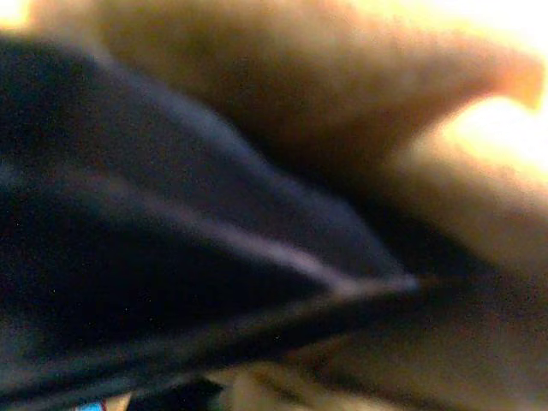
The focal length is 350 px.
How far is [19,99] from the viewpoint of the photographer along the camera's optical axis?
4.7cm

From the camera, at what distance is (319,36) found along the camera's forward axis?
0.179ft

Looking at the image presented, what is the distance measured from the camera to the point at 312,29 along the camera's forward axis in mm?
55

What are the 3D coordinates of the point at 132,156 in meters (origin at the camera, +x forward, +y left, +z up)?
(0.048, 0.020, 0.006)

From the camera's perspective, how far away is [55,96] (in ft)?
0.156

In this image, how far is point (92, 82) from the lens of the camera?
4.8 centimetres

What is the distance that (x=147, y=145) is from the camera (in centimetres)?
4.8

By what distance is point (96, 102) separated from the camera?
0.157ft

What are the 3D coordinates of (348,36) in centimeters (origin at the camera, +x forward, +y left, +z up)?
(5.3, -1.1, 2.5)

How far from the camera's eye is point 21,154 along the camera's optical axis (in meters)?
0.047

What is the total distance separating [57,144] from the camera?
48mm

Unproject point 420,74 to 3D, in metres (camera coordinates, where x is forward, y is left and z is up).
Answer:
(0.051, -0.022, 0.019)
